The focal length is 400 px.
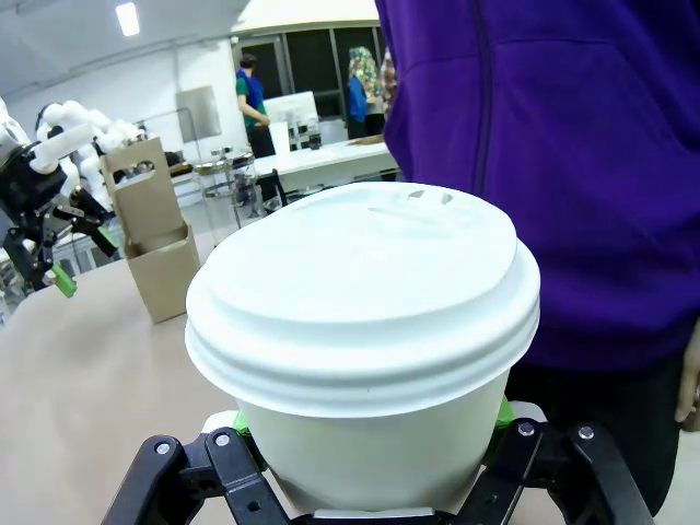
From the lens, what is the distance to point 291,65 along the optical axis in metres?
5.929

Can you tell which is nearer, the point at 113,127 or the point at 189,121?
the point at 113,127

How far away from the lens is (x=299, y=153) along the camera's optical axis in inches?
75.11

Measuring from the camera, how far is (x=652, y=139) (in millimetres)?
180

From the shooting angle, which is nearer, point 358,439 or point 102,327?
point 358,439

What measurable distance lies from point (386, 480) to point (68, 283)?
1.405ft

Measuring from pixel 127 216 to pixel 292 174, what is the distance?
1.082m

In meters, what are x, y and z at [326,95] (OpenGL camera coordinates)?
(-0.374, 3.010, -6.342)

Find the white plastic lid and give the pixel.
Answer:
(360, 273)

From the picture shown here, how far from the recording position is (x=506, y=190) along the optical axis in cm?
24.2

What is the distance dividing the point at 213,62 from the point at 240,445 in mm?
6639

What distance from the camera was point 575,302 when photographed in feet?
0.758

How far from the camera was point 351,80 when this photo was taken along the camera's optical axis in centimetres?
413.7

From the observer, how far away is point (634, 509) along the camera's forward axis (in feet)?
0.193

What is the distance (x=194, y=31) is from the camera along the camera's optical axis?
478.4cm

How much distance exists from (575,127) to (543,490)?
0.706 feet

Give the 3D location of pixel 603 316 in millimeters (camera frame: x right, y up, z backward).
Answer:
(166, -29, -222)
